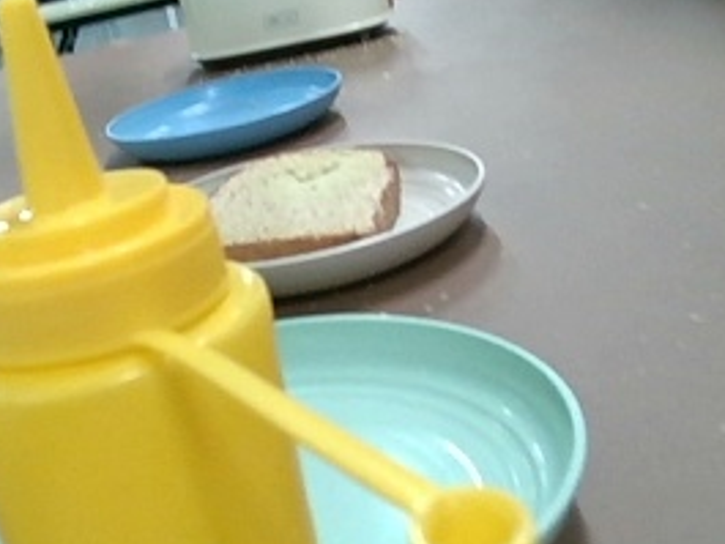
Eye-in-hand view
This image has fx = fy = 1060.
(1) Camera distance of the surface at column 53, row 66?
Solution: The camera is 0.131 metres from the surface at column 53, row 66.
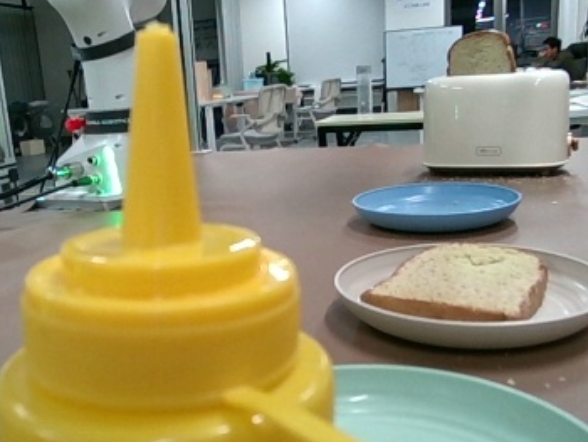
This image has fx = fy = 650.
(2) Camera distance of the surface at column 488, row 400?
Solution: The camera is 0.321 metres from the surface at column 488, row 400.
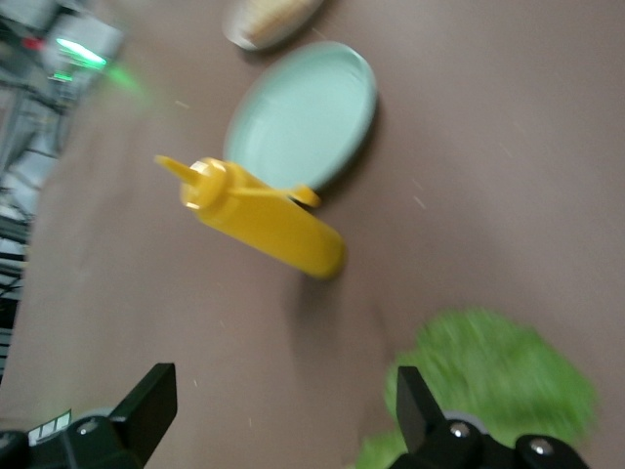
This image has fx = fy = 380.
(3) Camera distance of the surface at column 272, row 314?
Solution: The camera is 0.371 metres from the surface at column 272, row 314.
